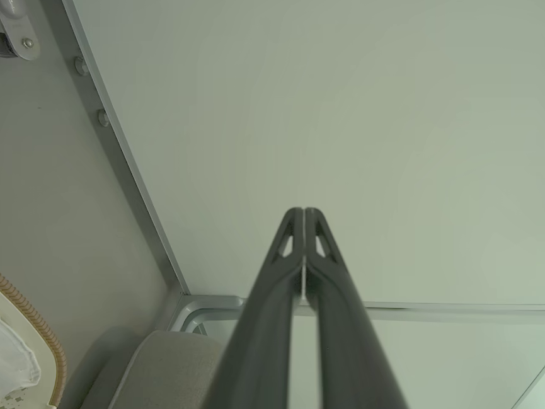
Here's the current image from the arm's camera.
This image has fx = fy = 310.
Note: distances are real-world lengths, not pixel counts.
- How far is point (182, 178) to point (171, 338)? A rough figure will do.
- ~0.36 meters
- I'm wondering how far point (220, 161) is from point (177, 215). A rough figure will do.
- ~0.20 meters
- In this photo, does point (200, 214) lie less than 1 meter from the point the shot was taken from? Answer yes or no.
- Yes
- Point (436, 82) — depth? A rough figure will do.
- ~0.49 meters
- How much farther from the camera is point (177, 215) than point (220, 161)? A rough figure will do.
- ~0.10 meters
- At what distance from the camera does point (171, 338) appear? A rough figure will do.
- ~0.70 meters
- From the camera's point of view, is point (182, 178) more than 0.4 meters away? Answer yes or no.
- Yes
